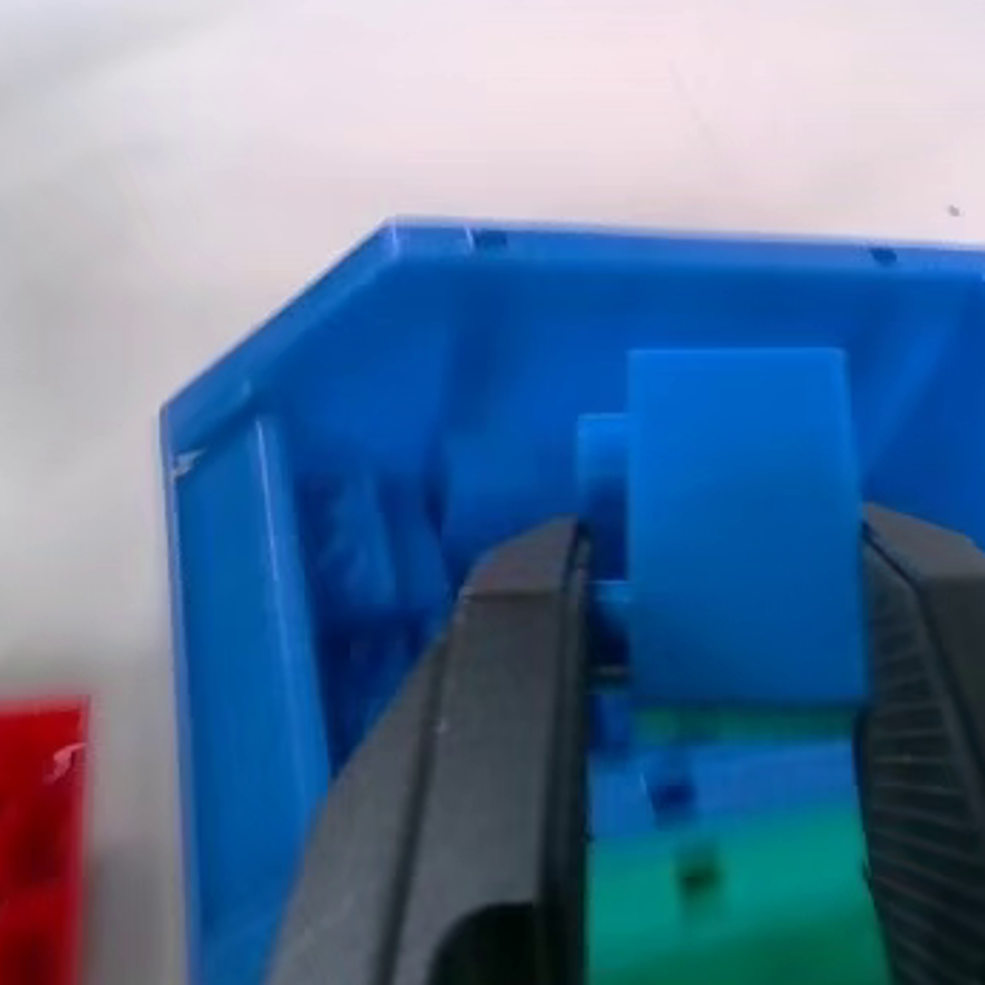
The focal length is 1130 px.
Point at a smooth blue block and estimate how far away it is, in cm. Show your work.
Position in the image: (738, 516)
Edges: (627, 526), (858, 526)
Apparent size = 858 - 627 = 231 px
Real size ≈ 1.8 cm
Depth = focal length · real size / apparent size = 1130 · 1.8 / 231 = 8.8 cm
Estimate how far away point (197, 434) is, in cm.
19.7
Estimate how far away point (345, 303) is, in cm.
18.9
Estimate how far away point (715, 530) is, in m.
0.09
